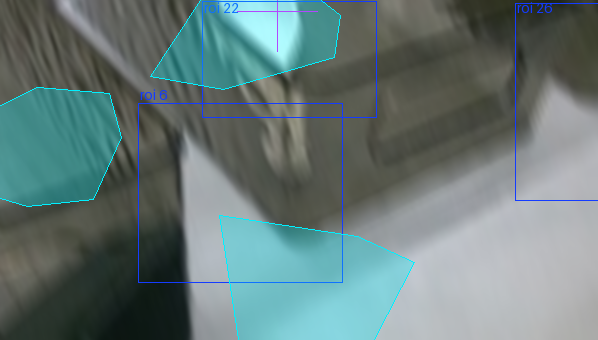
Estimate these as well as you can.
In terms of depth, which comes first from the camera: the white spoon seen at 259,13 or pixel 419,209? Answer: Pixel 419,209
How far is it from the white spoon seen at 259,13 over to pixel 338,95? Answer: Approx. 15.2 centimeters
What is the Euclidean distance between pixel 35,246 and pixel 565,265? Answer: Approx. 19.8 centimeters
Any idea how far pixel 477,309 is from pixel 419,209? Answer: Approx. 5.7 centimeters
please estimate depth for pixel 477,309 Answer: Approx. 25.3 centimeters
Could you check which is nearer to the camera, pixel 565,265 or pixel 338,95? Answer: Pixel 338,95
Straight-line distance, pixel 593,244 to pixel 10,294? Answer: Approx. 22.9 centimeters
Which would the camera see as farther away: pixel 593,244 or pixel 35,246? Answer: Pixel 593,244
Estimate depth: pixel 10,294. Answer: Approx. 24.9 centimeters
